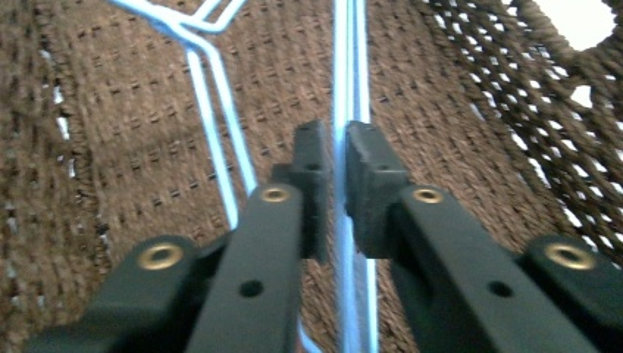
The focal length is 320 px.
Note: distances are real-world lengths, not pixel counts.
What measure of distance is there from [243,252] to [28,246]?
11.1cm

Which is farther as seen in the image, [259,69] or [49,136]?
[259,69]

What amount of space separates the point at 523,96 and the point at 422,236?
0.528 feet

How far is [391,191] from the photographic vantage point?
0.274 feet

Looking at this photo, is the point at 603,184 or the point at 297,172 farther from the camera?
the point at 603,184

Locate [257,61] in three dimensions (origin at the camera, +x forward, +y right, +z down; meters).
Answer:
(0.208, -0.034, -0.075)

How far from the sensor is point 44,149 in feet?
0.51

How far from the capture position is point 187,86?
200 mm

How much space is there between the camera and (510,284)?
2.09 inches

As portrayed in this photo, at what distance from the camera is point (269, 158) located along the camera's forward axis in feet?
0.63

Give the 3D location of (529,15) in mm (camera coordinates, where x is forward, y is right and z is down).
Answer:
(165, 115, -84)

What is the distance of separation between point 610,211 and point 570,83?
6.9 cm

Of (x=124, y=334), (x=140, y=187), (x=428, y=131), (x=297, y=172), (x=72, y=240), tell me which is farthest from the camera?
(x=428, y=131)

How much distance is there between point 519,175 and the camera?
198 millimetres

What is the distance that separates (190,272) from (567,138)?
195mm

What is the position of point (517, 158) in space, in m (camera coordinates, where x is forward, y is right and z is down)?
(0.199, 0.131, -0.011)

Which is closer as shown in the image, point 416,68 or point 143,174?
point 143,174

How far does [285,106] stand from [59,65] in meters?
0.14

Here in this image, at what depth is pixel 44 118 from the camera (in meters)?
0.17

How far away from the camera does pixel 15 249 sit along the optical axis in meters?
0.11

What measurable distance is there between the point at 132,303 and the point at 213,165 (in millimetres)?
140

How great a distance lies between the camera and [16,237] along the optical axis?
0.378 feet

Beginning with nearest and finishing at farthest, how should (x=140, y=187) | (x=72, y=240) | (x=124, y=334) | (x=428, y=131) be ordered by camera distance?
(x=124, y=334) < (x=72, y=240) < (x=140, y=187) < (x=428, y=131)
